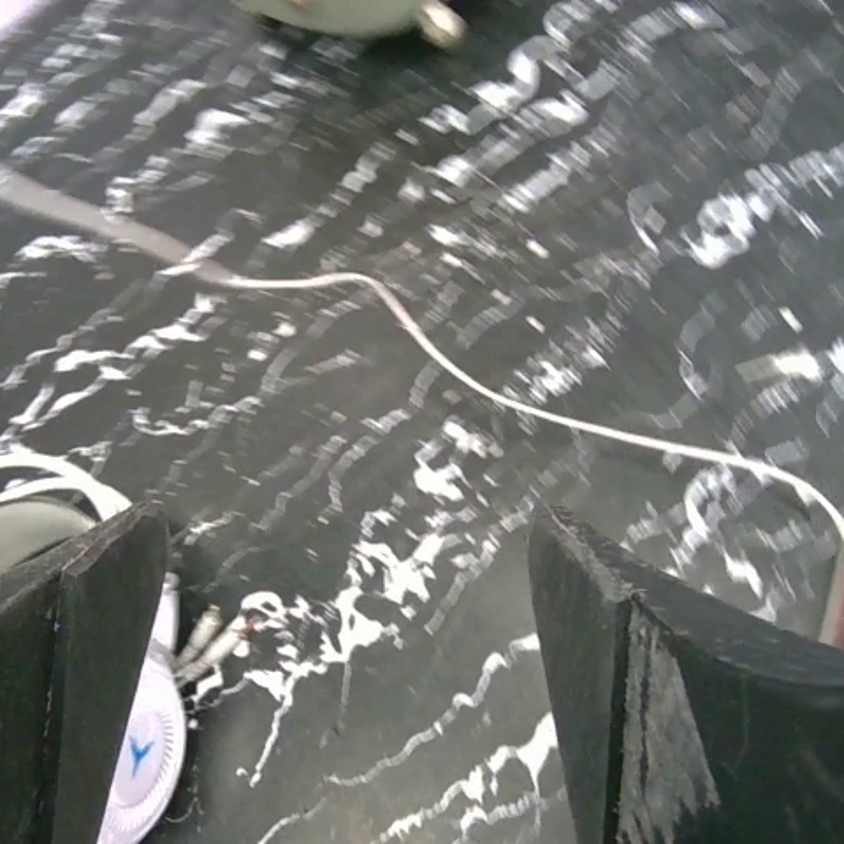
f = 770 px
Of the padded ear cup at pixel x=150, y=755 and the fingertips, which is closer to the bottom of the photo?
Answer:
the padded ear cup at pixel x=150, y=755
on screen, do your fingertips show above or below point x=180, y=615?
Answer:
above
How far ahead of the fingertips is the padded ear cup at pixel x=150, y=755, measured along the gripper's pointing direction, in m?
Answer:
0.024 meters
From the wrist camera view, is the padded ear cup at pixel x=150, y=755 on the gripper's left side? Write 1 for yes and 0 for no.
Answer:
1
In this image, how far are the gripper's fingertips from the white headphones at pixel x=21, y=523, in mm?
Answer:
329 millimeters
